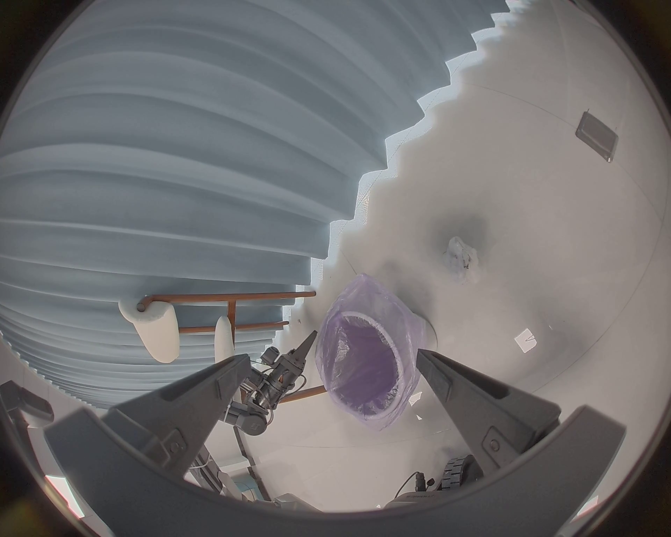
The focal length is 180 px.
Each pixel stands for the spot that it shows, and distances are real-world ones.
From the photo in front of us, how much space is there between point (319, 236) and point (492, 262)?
62.2cm

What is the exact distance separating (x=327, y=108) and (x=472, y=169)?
0.431m

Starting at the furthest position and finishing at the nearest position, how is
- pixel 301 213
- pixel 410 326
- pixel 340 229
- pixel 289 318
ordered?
pixel 289 318 > pixel 340 229 > pixel 301 213 > pixel 410 326

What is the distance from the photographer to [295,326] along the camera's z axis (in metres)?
1.046

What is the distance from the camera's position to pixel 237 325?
0.881m

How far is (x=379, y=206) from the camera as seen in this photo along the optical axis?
65.2cm

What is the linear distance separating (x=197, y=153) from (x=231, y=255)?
0.405 metres

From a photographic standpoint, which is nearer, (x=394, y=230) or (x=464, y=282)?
(x=464, y=282)

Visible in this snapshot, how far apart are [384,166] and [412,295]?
455 millimetres

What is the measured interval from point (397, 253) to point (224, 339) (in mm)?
639

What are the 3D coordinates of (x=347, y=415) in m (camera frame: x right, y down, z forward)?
(0.054, 0.640, 0.660)

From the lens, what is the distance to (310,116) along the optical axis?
38.3 cm

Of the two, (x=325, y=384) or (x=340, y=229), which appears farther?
(x=340, y=229)

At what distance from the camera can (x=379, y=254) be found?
2.084 ft

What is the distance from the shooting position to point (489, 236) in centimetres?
36.7

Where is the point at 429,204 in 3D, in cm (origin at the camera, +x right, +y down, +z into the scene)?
(28.6, -19.5, 49.9)

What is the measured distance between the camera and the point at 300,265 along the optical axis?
0.872m

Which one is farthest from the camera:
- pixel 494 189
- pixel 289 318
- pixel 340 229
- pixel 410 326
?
pixel 289 318

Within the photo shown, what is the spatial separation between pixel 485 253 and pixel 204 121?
75.8 cm

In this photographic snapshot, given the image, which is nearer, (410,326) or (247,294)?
(410,326)

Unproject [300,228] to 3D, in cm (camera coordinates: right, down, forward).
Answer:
(-13.9, -15.9, 69.8)

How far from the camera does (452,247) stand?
384 millimetres

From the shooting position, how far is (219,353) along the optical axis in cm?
50.5
